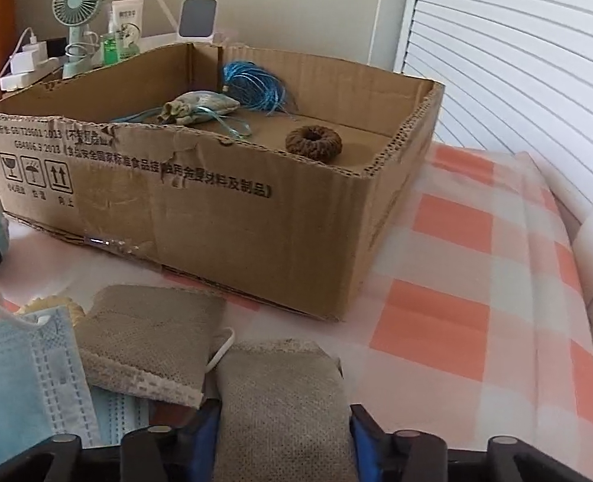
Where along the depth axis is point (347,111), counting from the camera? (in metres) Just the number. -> 0.394
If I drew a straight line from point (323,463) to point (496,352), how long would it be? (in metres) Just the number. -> 0.125
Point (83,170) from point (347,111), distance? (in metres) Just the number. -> 0.257
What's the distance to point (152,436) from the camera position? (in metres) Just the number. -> 0.085
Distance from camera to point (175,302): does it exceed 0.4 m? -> No
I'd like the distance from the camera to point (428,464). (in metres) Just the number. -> 0.076
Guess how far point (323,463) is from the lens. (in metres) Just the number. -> 0.113
